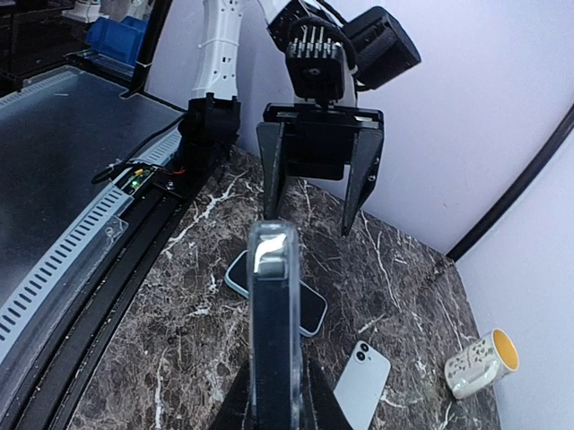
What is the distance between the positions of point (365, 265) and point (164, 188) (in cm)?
39.9

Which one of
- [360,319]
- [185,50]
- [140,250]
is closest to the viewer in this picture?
[140,250]

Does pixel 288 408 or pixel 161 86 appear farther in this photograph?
pixel 161 86

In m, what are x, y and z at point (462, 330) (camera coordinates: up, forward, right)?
(-0.258, 0.575, 0.414)

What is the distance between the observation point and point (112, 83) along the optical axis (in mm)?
656

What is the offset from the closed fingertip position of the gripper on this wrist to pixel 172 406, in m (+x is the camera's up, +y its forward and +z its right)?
(-0.143, 0.167, -0.109)

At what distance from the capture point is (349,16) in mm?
540

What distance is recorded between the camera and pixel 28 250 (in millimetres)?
289

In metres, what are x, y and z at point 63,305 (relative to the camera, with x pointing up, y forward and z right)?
(-0.100, 0.273, -0.238)

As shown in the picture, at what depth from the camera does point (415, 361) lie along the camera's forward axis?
450mm

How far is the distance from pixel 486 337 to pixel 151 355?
50.6 centimetres

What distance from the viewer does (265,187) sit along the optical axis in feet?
0.710

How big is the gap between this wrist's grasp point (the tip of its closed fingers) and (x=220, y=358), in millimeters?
267

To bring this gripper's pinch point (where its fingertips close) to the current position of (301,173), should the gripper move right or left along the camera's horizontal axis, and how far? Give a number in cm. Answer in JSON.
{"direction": "right", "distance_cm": 2.1}

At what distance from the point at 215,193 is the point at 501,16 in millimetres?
745

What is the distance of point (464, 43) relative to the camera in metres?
0.526

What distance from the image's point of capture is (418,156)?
27.80 inches

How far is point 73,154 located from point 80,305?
0.282 m

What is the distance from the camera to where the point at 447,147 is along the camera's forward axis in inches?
26.71

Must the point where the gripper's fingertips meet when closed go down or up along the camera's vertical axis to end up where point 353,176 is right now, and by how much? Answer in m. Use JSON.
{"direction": "up", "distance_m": 0.080}

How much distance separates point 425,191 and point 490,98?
302mm

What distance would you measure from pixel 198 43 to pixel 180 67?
0.249ft

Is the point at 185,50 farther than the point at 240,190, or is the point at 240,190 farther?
the point at 185,50

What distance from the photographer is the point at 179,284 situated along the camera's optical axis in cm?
37.3

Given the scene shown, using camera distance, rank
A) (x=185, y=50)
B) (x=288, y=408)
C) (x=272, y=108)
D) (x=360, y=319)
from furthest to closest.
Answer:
(x=185, y=50)
(x=360, y=319)
(x=272, y=108)
(x=288, y=408)

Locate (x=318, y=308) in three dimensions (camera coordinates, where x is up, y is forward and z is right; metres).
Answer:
(-0.136, 0.435, 0.059)

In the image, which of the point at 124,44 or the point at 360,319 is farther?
the point at 124,44
